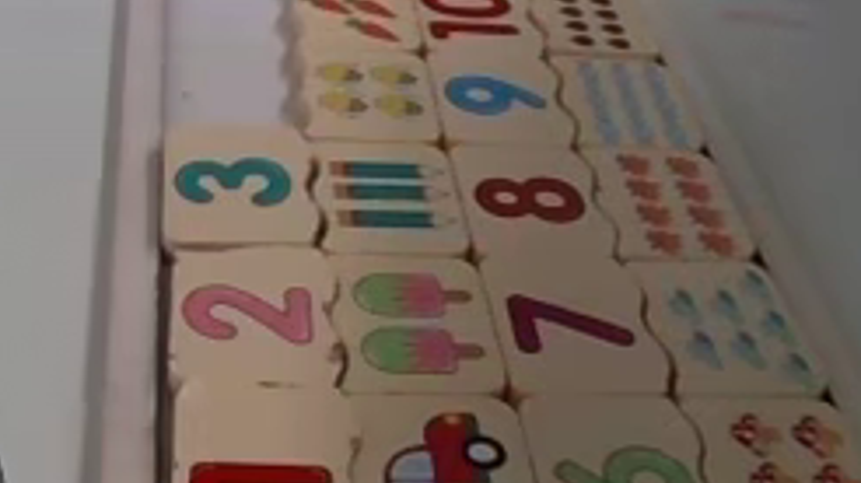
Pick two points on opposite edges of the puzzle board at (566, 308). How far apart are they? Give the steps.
Physical span ≈ 13.1 cm
Endpoints: (110, 308), (824, 308)
Apparent span = 824 − 110 = 714 px
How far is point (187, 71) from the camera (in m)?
0.294
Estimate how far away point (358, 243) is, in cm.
25.1
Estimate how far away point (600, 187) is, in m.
0.272
